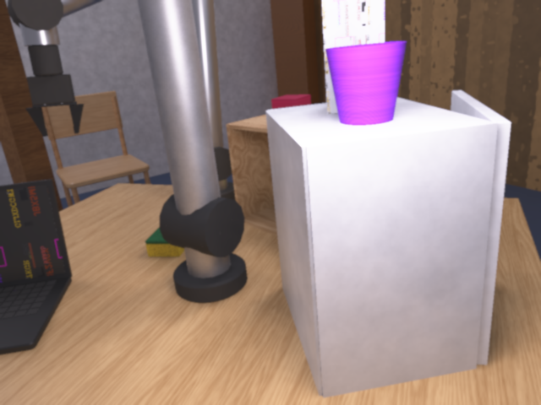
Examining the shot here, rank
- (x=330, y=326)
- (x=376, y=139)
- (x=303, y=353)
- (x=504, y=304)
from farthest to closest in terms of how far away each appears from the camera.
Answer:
(x=504, y=304) > (x=303, y=353) > (x=330, y=326) > (x=376, y=139)

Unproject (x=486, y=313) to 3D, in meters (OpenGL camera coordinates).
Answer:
(0.254, -0.131, -0.516)

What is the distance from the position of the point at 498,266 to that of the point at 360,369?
38.8cm

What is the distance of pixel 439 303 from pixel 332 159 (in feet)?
0.719

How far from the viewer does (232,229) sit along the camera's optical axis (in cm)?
73.2

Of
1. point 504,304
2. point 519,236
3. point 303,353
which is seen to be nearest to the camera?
point 303,353

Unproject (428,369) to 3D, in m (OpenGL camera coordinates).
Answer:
(0.190, -0.201, -0.529)

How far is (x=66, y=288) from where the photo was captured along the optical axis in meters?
0.812

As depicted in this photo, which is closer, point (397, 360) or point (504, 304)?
point (397, 360)

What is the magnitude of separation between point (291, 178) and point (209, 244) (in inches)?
9.42

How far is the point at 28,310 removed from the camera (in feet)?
2.437

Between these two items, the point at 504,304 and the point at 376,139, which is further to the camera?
the point at 504,304

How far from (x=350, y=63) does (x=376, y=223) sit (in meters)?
0.168

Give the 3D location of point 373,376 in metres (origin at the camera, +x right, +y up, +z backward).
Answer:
(0.122, -0.207, -0.520)

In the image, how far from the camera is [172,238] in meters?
0.734

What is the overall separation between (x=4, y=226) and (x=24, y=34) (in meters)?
0.383

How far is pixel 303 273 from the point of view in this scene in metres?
0.516

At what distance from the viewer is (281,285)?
76.4 cm

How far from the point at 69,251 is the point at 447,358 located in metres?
0.805

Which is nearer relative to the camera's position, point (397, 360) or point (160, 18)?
point (397, 360)

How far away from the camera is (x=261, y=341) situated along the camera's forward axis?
62.8cm

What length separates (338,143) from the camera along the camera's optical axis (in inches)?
16.43

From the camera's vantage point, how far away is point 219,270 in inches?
29.41
